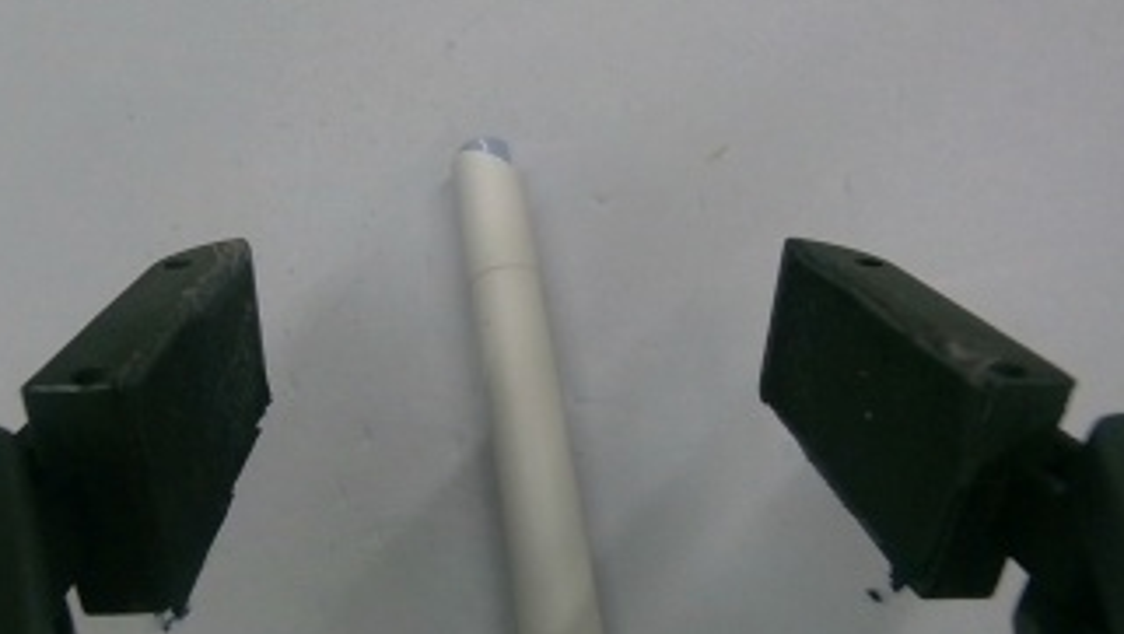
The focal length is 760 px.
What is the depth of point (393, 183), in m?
0.150
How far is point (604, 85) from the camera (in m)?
0.152
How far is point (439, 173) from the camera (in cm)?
15.0
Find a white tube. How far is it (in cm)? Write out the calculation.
Pixel: (562, 628)
Endpoints: (499, 457), (568, 447)
Size in the image = √((568 - 499)² + (457 - 447)²) = 70 px
True size ≈ 1.1 cm
Depth = focal length × true size / size in the image = 760 × 1.1 / 70 = 11.9 cm
